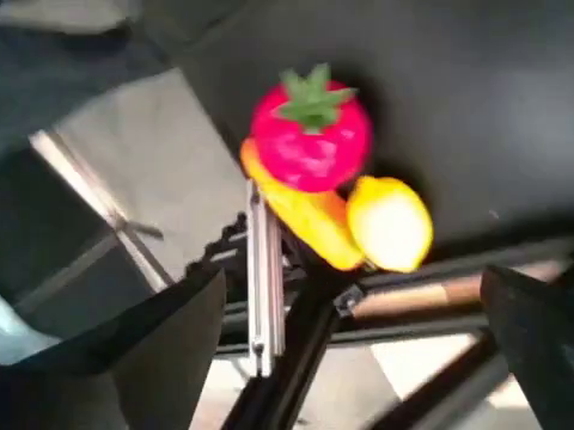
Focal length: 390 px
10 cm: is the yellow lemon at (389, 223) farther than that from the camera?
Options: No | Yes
Yes

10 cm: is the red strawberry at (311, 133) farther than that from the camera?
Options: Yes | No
Yes

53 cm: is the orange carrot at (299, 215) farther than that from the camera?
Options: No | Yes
No

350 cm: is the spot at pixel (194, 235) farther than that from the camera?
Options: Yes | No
No

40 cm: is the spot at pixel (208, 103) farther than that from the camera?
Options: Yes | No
No

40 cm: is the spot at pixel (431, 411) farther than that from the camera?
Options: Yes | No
No

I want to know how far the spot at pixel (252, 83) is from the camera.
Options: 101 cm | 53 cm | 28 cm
28 cm

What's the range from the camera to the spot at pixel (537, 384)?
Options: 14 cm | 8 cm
8 cm

